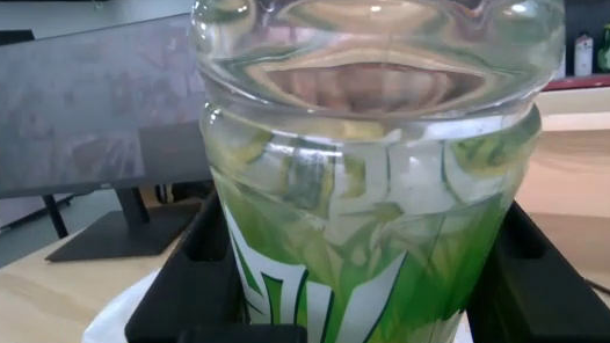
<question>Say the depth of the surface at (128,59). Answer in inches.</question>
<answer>26.5 in</answer>
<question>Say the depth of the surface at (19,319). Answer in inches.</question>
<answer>22.5 in</answer>
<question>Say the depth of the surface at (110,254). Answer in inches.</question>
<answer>26.9 in</answer>
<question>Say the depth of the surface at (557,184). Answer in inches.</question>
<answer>21.2 in</answer>
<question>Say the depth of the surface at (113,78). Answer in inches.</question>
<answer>26.8 in</answer>
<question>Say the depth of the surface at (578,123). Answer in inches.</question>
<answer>16.0 in</answer>
